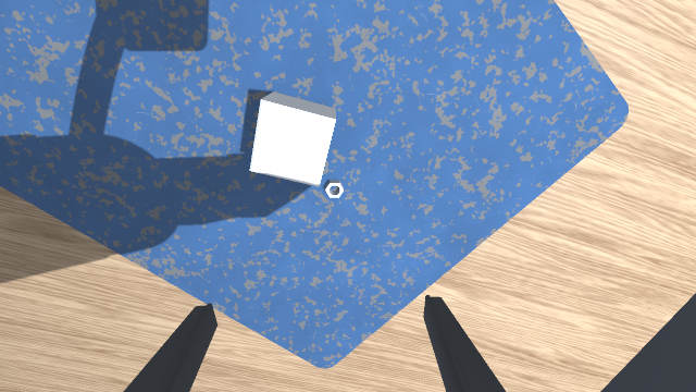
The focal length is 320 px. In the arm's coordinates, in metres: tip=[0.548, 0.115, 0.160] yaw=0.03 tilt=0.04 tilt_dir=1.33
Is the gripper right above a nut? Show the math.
Nut: at (334, 193)
Going straight down, the gripper lands at: (328, 172)
Offset right in the picture ≈ 0.004 m
Offset up in the picture ≈ -0.017 m
Picture right, in the arm's axes = (cos(yaw), sin(yaw)) = (cos(0.03), sin(0.03)) = (1.000, 0.030)
Picture up, in the arm's axes = (-sin(yaw), cos(yaw)) = (-0.030, 1.000)
Move = offset right · picture right + offset up · picture up = 0.004 · (1.000, 0.030) + (-0.017) · (-0.030, 1.000) = (0.005, -0.017) m
Target = tip + move = (0.548, 0.115) + (0.005, -0.017) = (0.553, 0.098) m
Length of the move = √(0.005² + (-0.017)²) = 0.018 m
Lined up (within 0.02 m)? 0.018 < 0.02, so yes
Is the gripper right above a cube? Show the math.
Cube: at (293, 138)
Going straight down, the gripper lands at: (328, 172)
Offset right in the picture ≈ -0.019 m
Offset up in the picture ≈ 0.040 m
Picture right, in the arm's axes = (cos(yaw), sin(yaw)) = (cos(0.03), sin(0.03)) = (1.000, 0.030)
Picture up, in the arm's axes = (-sin(yaw), cos(yaw)) = (-0.030, 1.000)
Move = offset right · picture right + offset up · picture up = -0.019 · (1.000, 0.030) + 0.040 · (-0.030, 1.000) = (-0.020, 0.039) m
Target = tip + move = (0.548, 0.115) + (-0.020, 0.039) = (0.528, 0.154) m
Length of the move = √((-0.020)² + 0.039²) = 0.044 m
Lined up (within 0.02 m)? 0.044 ≥ 0.02, so no
